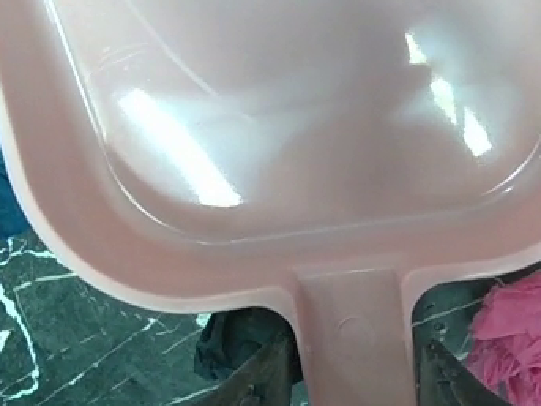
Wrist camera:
What's the distance from the claw tips to the pink dustpan?

6.3 centimetres

